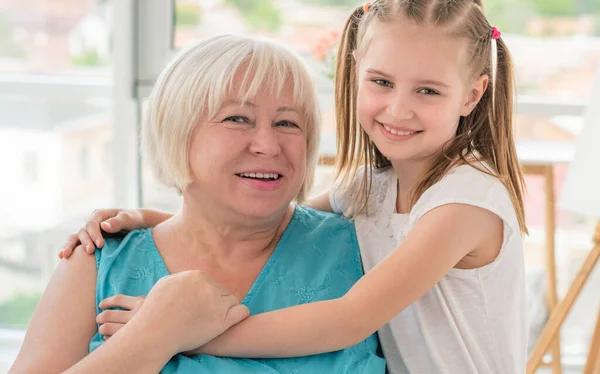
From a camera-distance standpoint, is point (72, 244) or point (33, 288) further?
point (33, 288)

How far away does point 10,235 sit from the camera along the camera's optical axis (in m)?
3.38

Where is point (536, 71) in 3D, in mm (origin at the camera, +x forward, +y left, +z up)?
(3070, -913, 446)

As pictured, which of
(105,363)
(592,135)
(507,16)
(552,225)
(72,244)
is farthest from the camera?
(507,16)

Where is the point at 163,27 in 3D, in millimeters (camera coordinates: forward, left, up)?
(3098, 531, 621)

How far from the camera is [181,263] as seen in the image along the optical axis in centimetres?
174

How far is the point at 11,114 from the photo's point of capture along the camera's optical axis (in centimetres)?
322

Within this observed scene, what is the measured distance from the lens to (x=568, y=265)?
317 centimetres

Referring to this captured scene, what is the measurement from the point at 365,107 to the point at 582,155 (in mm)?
787

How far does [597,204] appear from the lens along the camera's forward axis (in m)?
2.09

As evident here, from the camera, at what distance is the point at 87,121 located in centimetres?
325

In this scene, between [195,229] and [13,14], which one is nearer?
[195,229]

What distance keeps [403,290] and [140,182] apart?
1914 mm

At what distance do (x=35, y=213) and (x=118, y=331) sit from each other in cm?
201

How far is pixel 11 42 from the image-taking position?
3.21 m

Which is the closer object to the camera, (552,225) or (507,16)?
(552,225)

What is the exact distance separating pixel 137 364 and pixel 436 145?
755 mm

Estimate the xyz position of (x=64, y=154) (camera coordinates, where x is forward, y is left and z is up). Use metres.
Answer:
(3.28, 0.97, 0.13)

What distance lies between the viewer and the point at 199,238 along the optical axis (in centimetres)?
178

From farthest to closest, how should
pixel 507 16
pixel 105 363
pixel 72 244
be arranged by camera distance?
1. pixel 507 16
2. pixel 72 244
3. pixel 105 363

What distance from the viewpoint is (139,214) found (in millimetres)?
1853

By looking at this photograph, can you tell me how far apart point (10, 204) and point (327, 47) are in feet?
4.91

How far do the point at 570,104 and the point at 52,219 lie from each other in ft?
7.06
